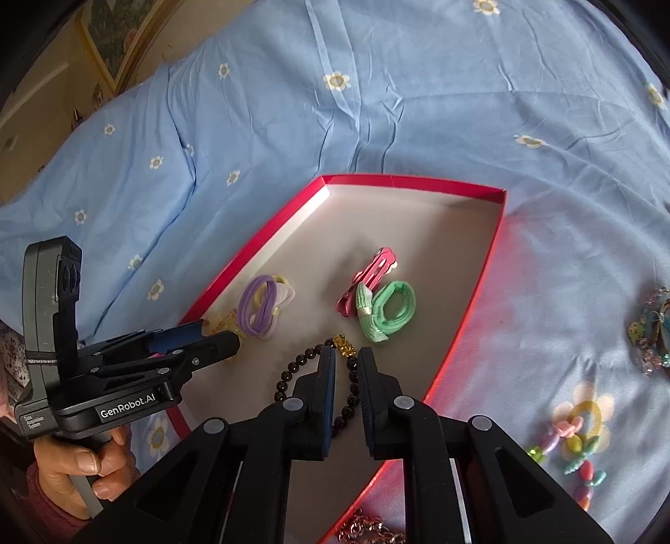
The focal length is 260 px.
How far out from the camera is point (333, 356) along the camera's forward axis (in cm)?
11.1

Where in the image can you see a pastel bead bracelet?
[580, 448]

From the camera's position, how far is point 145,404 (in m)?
0.09

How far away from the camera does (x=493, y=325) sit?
0.13 m

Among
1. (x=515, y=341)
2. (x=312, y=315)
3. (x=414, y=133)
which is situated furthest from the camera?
(x=414, y=133)

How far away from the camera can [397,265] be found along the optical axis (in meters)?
0.19

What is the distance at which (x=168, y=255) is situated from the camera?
0.46 meters

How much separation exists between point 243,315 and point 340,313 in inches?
2.93

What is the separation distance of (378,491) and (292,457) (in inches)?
2.80

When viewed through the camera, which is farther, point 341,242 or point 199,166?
point 199,166

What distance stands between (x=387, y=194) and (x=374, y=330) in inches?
6.36

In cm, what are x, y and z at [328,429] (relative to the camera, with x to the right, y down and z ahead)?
(-0.4, 4.5, 7.3)

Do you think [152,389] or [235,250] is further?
[235,250]

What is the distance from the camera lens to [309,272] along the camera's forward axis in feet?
0.74

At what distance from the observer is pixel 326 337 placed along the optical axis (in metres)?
0.18

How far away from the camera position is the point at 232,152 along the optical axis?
1.764ft

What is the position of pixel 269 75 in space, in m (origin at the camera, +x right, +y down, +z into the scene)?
(-0.146, -0.434, 0.380)

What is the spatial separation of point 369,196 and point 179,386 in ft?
0.80
